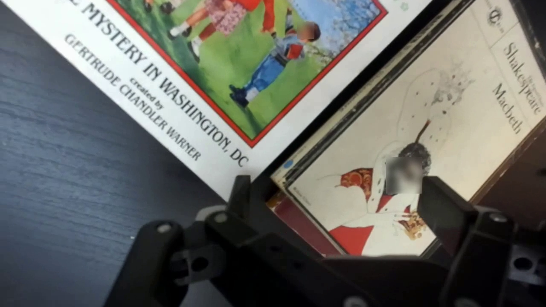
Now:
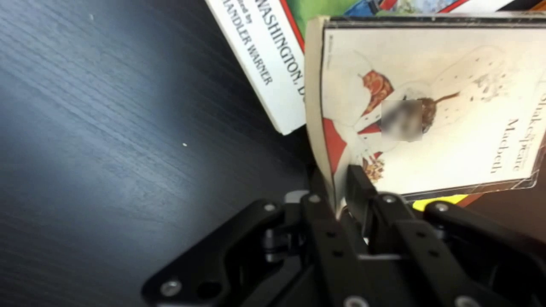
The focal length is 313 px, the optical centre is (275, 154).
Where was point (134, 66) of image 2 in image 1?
[58, 177]
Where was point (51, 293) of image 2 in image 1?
out of view
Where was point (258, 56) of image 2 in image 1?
[180, 134]
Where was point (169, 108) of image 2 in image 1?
[105, 207]
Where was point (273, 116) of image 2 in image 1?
[214, 186]
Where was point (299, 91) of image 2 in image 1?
[232, 156]
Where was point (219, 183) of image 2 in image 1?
hidden
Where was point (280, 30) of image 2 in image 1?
[195, 105]
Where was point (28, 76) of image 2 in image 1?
out of view
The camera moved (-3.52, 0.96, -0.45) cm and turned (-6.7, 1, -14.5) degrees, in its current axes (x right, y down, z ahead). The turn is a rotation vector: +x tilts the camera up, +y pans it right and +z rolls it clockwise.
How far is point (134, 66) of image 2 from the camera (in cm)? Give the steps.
In image 1: (58, 177)
Lens distortion: small
Corrected for the turn = (58, 177) rotated by (6.7, -1, 14.5) degrees = (54, 84)
Shift in x = 54 − 134 = -80 px
Pixels from centre = 54 − 275 = -221 px
Depth = (focal length × move right − pixels from centre × move ahead) ÷ shift = (313 × (-3.52) − (-221) × (-0.45)) ÷ (-80) = (-1101.76 − 99.45) ÷ (-80) = -1201.21 ÷ (-80) = 15.0 cm
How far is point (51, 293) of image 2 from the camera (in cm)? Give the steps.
In image 1: out of view, so can't triangulate
Depth ≈ 18.6 cm
